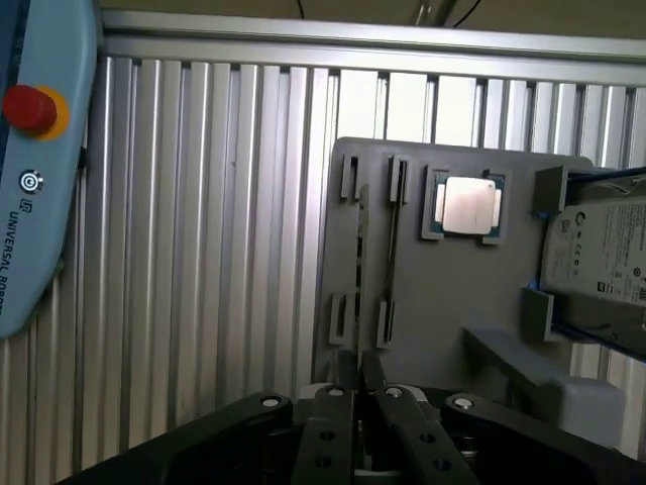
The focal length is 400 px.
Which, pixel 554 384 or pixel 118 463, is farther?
pixel 554 384

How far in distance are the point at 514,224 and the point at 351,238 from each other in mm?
130

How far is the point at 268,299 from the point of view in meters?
0.327

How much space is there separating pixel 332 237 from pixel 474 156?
13.0cm

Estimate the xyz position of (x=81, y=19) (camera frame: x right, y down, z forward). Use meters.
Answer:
(-0.170, -0.161, 0.278)

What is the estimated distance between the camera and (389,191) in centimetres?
30.1

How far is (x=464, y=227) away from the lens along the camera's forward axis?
0.303 meters

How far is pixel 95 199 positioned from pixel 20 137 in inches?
2.57

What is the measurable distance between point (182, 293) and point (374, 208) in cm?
17.2

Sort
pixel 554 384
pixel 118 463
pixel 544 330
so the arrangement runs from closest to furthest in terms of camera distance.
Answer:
pixel 118 463
pixel 554 384
pixel 544 330

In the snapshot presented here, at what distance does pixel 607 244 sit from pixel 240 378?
28.1 centimetres

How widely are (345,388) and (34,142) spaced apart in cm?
29.6

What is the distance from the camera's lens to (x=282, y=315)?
1.073 feet

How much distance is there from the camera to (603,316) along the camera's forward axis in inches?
9.53

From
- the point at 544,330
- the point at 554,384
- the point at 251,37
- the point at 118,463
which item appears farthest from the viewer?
the point at 251,37

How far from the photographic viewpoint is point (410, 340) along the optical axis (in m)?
0.320

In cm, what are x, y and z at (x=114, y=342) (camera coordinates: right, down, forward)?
(-17.3, 7.9, 32.9)

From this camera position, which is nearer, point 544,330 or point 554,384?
point 554,384

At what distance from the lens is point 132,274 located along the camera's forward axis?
32.9 centimetres

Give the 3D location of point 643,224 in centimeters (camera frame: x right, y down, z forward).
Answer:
(17.8, -1.2, 21.8)

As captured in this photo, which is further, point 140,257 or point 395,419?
point 140,257

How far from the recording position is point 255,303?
0.327 meters

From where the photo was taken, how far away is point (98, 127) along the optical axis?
0.323 m
